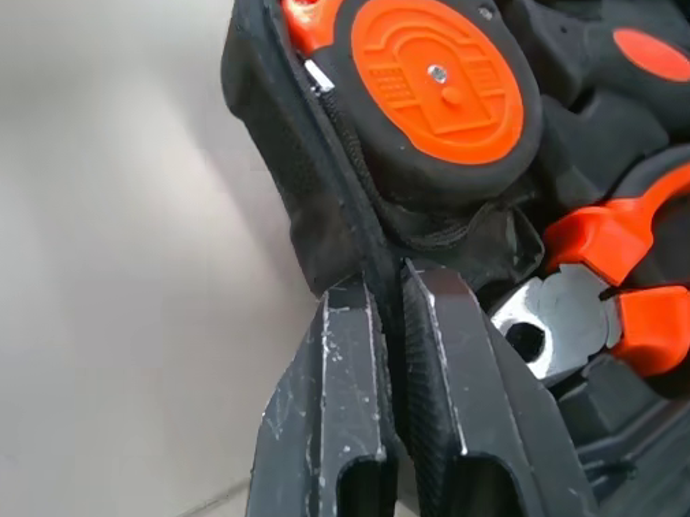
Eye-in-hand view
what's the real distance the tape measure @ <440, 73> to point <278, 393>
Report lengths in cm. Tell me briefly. Estimated: 7.9 centimetres.
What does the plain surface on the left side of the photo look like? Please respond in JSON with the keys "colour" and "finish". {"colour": "light grey", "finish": "smooth and slightly shiny"}
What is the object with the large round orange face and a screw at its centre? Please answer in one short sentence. It is a tape measure.
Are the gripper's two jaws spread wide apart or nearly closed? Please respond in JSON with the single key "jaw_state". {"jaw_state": "nearly closed"}
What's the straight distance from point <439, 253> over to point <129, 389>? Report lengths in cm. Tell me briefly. Approximately 7.2 centimetres.
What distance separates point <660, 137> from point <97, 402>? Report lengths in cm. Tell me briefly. It's about 16.1 centimetres.
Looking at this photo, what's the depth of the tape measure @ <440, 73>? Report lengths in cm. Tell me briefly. Maybe 11.3 centimetres.
